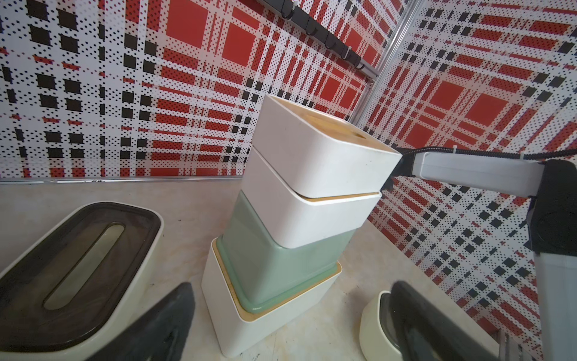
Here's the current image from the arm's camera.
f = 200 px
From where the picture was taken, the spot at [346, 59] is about 0.638 meters away.
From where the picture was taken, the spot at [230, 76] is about 0.519 meters away.
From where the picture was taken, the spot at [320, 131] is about 0.174 meters away.
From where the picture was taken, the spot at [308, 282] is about 0.313 meters away.
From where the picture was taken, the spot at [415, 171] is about 0.428 meters away.
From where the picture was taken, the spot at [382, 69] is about 0.788 meters away.
